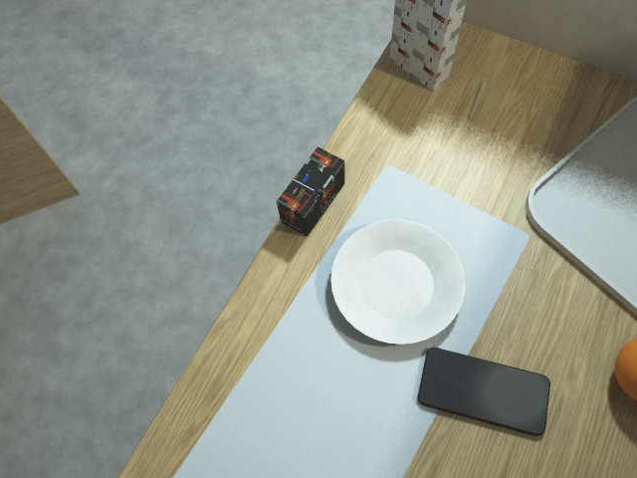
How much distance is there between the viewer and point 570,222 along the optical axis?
78.5cm

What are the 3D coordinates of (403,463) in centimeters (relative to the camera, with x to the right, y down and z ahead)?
(9.8, 25.9, 66.4)

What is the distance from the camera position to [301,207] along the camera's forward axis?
747 mm

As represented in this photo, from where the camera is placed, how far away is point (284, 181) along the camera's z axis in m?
1.924

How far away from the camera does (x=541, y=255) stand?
769 mm

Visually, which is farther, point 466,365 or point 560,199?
point 560,199

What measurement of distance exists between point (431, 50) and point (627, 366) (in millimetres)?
493

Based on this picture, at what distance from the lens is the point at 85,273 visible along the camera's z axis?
71.24 inches

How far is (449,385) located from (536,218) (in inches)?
10.29

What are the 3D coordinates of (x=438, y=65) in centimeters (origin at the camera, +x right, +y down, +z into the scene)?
(17.6, -25.4, 84.3)

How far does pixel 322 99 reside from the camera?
2.067 m

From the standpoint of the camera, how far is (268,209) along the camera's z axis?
74.03 inches

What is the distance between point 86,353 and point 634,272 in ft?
4.847

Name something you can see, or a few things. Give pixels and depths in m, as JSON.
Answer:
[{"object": "box", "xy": [312, 191], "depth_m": 0.757}, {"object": "plate", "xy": [397, 282], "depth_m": 0.757}, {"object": "phone", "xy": [485, 391], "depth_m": 0.687}]

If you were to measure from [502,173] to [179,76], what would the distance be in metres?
1.611

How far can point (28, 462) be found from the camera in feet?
5.158
